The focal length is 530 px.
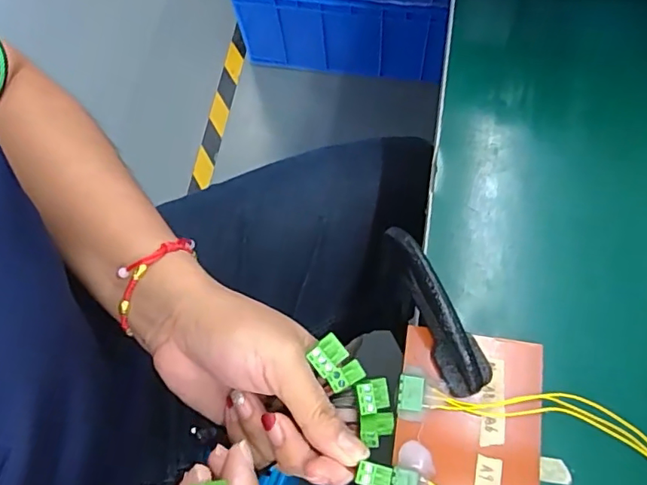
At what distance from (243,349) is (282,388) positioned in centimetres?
2.8

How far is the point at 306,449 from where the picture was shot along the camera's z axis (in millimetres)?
265

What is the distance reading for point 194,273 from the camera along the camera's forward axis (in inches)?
11.88

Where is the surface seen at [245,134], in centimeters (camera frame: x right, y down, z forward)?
(-19.2, -26.6, 130.3)

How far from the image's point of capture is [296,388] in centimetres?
26.3

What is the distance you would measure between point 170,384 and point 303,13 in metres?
0.965

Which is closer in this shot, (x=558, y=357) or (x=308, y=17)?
(x=558, y=357)

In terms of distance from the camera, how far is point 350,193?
1.589ft

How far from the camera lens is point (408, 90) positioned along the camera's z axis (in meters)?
1.213

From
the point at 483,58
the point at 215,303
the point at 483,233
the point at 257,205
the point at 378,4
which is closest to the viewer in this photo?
the point at 215,303

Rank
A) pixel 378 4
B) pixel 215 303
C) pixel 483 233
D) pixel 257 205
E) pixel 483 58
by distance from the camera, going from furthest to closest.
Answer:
pixel 378 4, pixel 257 205, pixel 483 58, pixel 483 233, pixel 215 303

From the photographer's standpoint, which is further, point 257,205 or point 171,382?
point 257,205

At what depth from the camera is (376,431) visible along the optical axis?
272mm

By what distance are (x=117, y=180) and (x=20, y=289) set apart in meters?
0.117

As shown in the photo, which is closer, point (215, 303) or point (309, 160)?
point (215, 303)

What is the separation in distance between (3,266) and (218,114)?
1034 millimetres

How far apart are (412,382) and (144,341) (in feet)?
0.494

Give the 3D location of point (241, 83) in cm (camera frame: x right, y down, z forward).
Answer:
(-19.8, -38.6, 128.6)

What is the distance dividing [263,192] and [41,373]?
0.987 ft

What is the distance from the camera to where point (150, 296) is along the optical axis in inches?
11.66

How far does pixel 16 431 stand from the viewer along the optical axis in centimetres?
22.4

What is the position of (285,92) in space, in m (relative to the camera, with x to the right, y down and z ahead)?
(-0.092, -0.362, 1.274)

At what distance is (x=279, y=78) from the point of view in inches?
49.81
